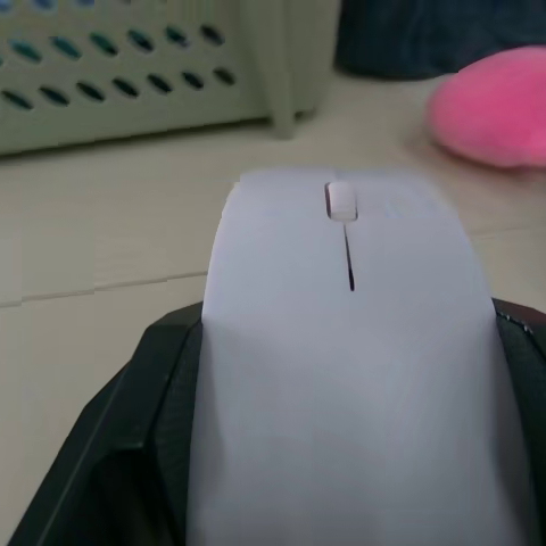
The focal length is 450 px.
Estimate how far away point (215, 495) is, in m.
0.07
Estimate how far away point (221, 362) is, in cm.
7.8
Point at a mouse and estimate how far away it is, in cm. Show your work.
Pixel: (356, 420)
Edges: (200, 357), (504, 357)
Size in pixels = 504 - 200 = 304 px
True size: about 5.5 cm
Depth = focal length * true size / size in pixels = 450 * 5.5 / 304 = 8.1 cm
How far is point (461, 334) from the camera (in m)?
0.08
